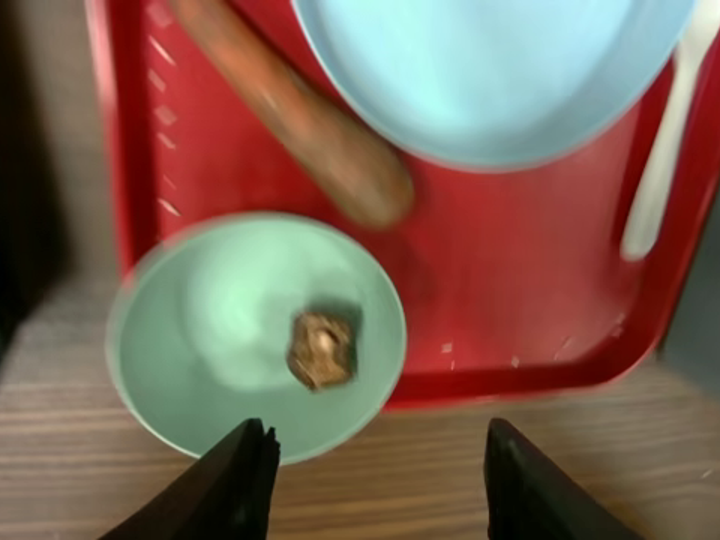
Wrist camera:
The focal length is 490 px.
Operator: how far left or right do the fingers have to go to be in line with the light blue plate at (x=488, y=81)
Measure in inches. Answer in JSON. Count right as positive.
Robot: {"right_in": 2.0}
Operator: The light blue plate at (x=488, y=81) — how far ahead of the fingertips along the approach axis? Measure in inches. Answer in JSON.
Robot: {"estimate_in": 6.7}
